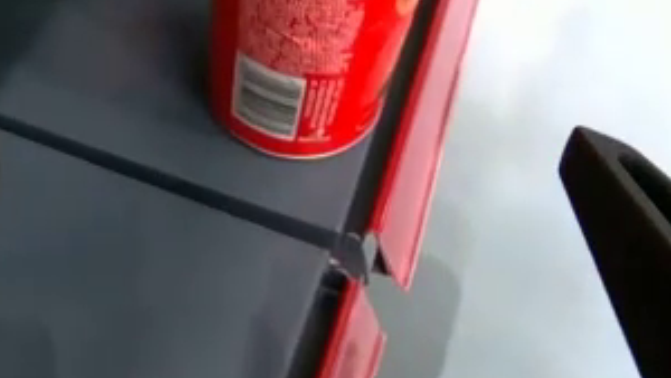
So is the surface at (231, 215) further from the camera than 0.58 m, would you say? Answer yes or no.
Answer: No
From this vantage point, how far off is the surface at (312, 287)? Reply in plain English.
Answer: In camera coordinates, the surface at (312, 287) has a depth of 0.239 m.
Where along the depth axis is the surface at (636, 108), counting from the camera? Reply in plain English.
Answer: Along the camera's viewing axis, the surface at (636, 108) is 1.540 m out.
Depth to the surface at (222, 365), please. Reply in plain English.
Answer: The surface at (222, 365) lies at roughly 0.221 m from the camera.
Can you tell me whether the surface at (493, 312) or the surface at (493, 12) is closer to the camera? Reply in plain English.
Answer: Comparing how far the surface at (493, 312) and the surface at (493, 12) are from the camera, the nearer is the surface at (493, 312).
Depth to the surface at (65, 16), please. Reply in plain English.
Answer: The camera is separated from the surface at (65, 16) by 0.282 m.
